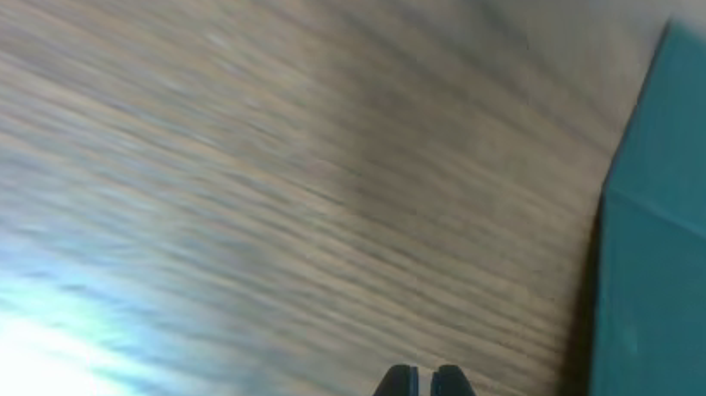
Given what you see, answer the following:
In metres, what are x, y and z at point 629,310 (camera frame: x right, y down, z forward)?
(0.101, 0.041, 0.194)

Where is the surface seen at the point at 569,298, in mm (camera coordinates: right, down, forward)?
(87, 41, 216)

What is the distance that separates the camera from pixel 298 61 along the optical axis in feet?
0.64

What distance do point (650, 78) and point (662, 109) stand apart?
14mm

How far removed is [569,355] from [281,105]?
148 millimetres

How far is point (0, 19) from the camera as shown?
0.18m

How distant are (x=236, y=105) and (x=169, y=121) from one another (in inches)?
0.85

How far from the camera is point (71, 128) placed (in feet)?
0.60

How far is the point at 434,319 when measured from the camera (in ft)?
0.68

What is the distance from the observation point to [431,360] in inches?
8.15

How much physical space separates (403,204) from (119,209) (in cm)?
9.4

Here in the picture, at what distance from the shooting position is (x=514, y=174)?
211 mm

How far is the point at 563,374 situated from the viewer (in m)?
0.22

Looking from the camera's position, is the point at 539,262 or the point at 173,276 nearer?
the point at 173,276

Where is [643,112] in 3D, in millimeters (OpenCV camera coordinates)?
(121, -36, 219)

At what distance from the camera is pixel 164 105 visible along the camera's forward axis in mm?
189

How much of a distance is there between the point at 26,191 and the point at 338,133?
9.8 centimetres

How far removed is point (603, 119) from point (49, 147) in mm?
198

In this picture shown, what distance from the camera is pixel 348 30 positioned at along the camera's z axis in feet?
0.65

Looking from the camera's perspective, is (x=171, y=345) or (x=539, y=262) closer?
(x=171, y=345)
